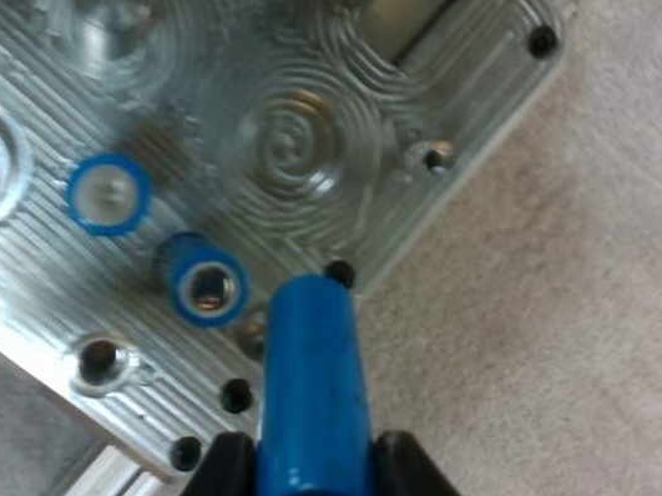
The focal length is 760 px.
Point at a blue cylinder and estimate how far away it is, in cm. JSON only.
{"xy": [314, 451], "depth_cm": 10.1}
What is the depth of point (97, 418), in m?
0.21
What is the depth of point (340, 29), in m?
0.21
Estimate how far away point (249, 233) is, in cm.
21.7
